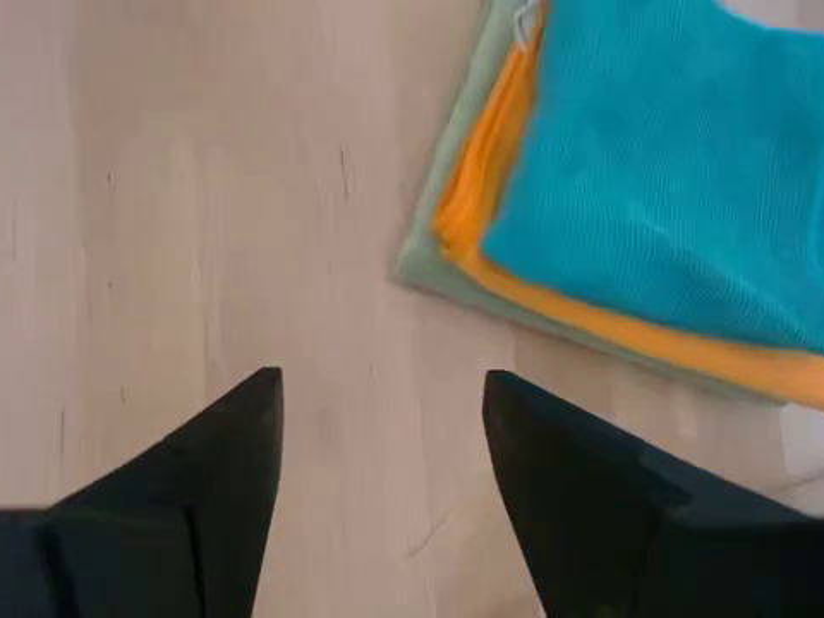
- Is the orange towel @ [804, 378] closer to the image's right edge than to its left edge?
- Yes
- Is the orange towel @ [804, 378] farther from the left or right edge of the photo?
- Left
